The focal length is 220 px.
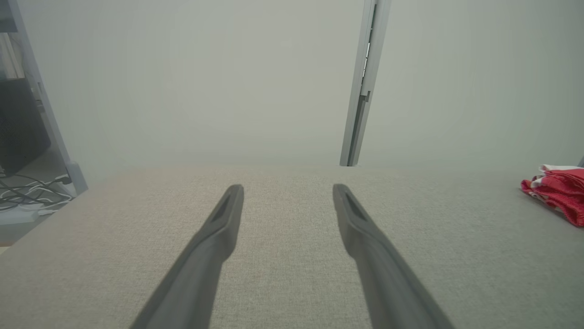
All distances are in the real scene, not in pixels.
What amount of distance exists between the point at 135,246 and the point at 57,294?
78mm

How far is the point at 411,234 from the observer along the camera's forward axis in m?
0.297

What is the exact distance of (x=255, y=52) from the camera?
640mm

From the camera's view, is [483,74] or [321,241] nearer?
[321,241]

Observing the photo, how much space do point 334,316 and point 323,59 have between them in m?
0.663

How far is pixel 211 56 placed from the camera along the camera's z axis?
2.083ft

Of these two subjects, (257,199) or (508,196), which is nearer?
(257,199)

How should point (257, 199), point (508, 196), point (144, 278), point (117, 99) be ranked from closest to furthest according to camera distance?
point (144, 278)
point (257, 199)
point (508, 196)
point (117, 99)

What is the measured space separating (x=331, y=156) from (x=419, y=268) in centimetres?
58.7

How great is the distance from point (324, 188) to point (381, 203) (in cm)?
9.6

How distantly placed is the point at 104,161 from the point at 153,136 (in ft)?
0.687

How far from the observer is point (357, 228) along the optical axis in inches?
3.15

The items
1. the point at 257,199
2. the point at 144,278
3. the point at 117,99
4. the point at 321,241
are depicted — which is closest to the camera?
the point at 144,278

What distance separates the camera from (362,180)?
0.433 meters

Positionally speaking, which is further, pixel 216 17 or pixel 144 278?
pixel 216 17

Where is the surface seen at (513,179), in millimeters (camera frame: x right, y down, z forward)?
(499, 9, 482)

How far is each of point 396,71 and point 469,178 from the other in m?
0.400

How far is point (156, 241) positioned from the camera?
26.8cm

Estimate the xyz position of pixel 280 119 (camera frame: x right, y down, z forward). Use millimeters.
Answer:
(-35, -182, 734)

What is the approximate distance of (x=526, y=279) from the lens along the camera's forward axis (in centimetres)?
24.0

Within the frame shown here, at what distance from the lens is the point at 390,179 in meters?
0.442

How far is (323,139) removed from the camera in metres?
0.777

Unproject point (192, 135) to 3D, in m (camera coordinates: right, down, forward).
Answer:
(-0.324, -0.134, 0.734)
